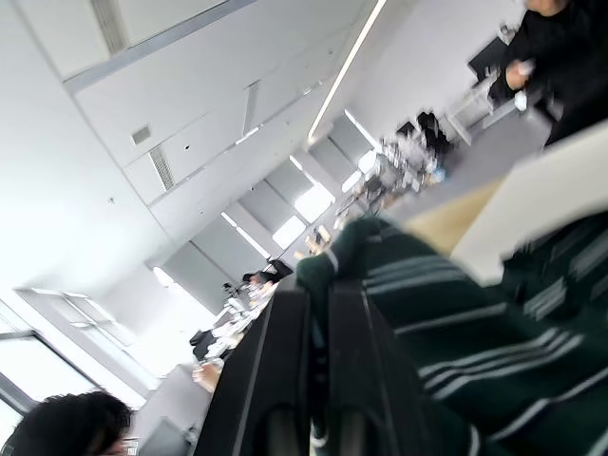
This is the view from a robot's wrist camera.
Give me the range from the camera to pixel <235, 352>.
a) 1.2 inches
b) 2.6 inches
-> b
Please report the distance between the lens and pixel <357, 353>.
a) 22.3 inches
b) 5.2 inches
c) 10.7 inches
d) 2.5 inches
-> d
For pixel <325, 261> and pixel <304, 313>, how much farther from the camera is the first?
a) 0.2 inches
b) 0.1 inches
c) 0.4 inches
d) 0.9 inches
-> d
